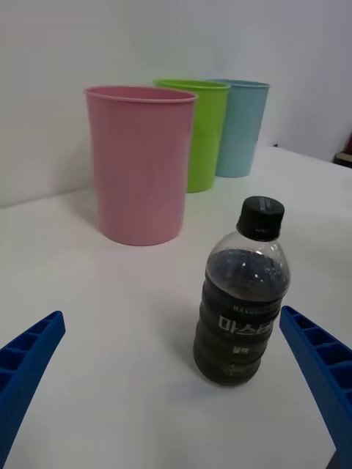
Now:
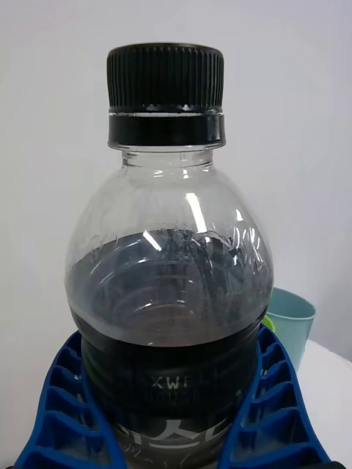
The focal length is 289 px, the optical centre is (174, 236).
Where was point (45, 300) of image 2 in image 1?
[41, 57]
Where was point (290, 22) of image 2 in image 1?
out of view
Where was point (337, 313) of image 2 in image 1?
[305, 124]
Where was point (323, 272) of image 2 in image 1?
[290, 76]
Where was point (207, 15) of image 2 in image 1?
out of view
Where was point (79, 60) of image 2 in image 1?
out of view
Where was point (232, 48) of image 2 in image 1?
out of view
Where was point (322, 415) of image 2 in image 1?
[277, 177]
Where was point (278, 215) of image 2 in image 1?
out of view
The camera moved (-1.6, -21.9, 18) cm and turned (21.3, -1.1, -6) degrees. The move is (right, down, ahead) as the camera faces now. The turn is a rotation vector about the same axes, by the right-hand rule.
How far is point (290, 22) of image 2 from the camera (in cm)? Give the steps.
Match in image 1: out of view, so can't triangulate
Depth ~ 54.1 cm
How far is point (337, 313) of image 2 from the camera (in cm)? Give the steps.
Match in image 1: (305, 124)
Lens distortion: small
Corrected for the turn = (305, 124) rotated by (-21.3, 1.1, 6) degrees = (309, 249)
Parallax in y = 249 - 313 = -64 px
Pixels from centre = 249 - 236 = 13 px
Depth = (focal length * move down - pixels from centre * move ahead) / parallax = (289 * (-21.9) - 13 * 18) / (-64) = (-6329.1 - 234) / (-64) = -6563.1 / (-64) = 102.5 cm
